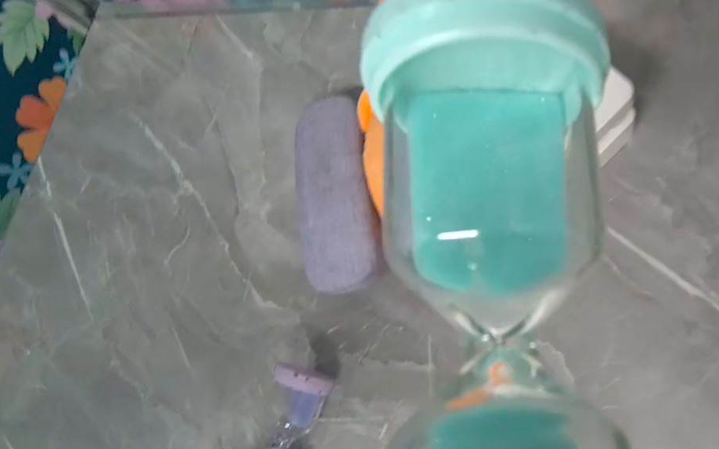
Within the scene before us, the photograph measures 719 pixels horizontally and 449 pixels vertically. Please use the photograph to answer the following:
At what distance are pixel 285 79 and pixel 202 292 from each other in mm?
199

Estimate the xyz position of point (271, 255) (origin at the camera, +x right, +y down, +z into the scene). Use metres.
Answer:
(-0.068, 0.025, 0.488)

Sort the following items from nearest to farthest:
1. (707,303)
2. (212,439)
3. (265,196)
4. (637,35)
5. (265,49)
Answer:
(707,303) → (637,35) → (212,439) → (265,196) → (265,49)

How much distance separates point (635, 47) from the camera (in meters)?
0.381

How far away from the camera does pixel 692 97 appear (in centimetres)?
34.6

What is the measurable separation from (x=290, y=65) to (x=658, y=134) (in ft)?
1.149

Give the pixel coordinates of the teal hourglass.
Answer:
[492,257]

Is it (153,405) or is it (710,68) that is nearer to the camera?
(710,68)

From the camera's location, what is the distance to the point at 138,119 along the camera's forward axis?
2.041 feet

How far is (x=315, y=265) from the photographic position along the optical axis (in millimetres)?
420

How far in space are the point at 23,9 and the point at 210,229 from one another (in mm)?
373

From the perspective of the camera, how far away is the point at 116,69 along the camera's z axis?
666 millimetres

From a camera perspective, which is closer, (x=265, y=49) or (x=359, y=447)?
(x=359, y=447)

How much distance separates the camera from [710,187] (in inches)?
12.81

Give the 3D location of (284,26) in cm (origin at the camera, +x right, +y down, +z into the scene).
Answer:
(-6.6, -18.5, 56.9)

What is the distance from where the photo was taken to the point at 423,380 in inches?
15.24

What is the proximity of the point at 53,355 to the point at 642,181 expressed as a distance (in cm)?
53.9

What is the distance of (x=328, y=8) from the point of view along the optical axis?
0.549 meters
